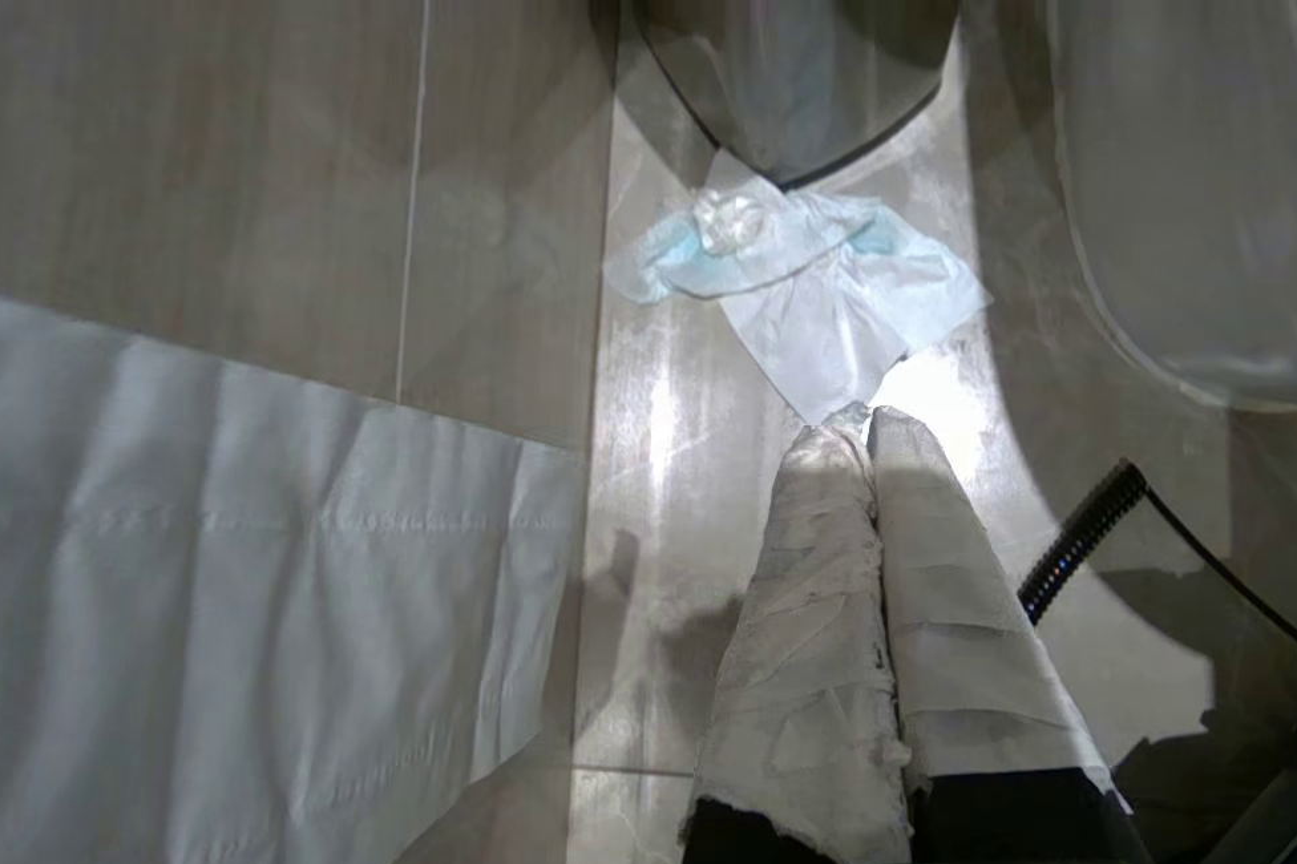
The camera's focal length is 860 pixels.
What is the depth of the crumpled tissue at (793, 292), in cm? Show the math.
Actual size ≈ 14.1 cm
Edge pixels: (751, 354), (859, 198)
Apparent size = √((859 - 751)² + (354 - 198)²) = 190 px
Distance from the camera = focal length · actual size / apparent size = 860 · 14.1 / 190 = 63.8 cm
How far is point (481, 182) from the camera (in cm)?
43.3
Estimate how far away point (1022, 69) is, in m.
0.650
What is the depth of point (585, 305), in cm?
61.2
